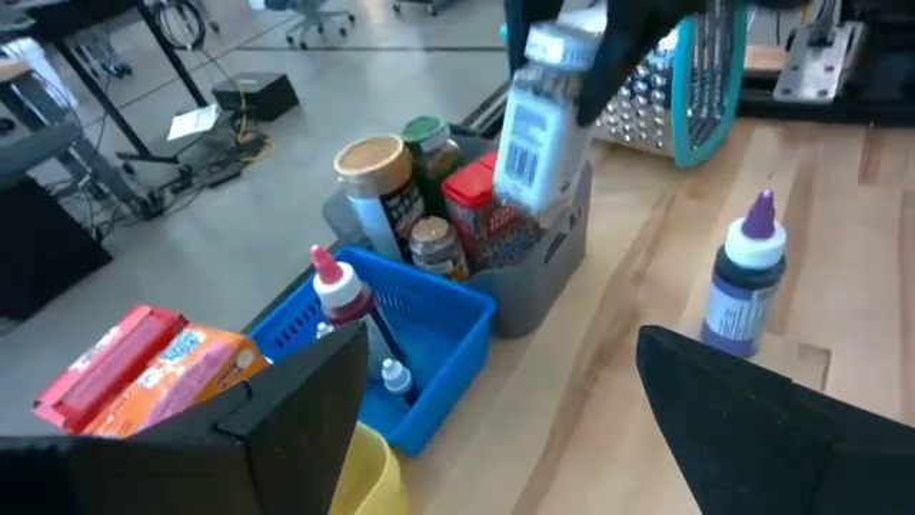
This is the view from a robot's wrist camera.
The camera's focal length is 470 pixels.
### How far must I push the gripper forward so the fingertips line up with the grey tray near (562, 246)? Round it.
22 centimetres.

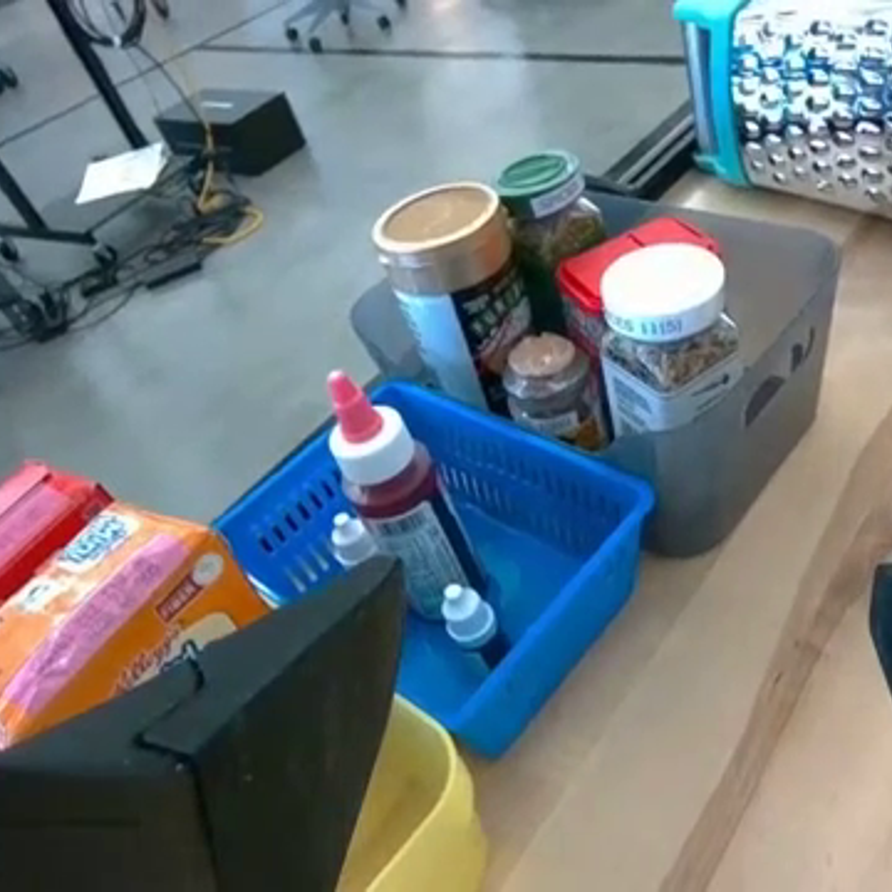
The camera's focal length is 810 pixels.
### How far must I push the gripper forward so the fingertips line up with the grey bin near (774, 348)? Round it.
20 centimetres.

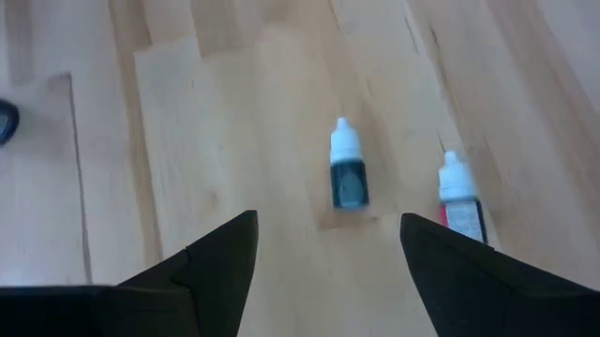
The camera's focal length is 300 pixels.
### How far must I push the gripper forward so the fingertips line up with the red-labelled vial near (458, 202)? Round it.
4 centimetres.

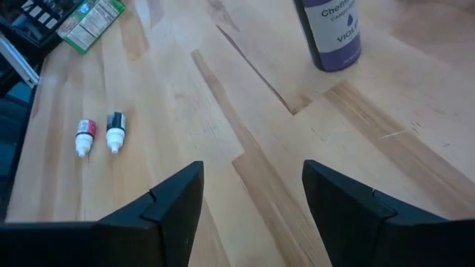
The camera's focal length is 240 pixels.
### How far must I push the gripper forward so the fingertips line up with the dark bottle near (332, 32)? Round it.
6 centimetres.

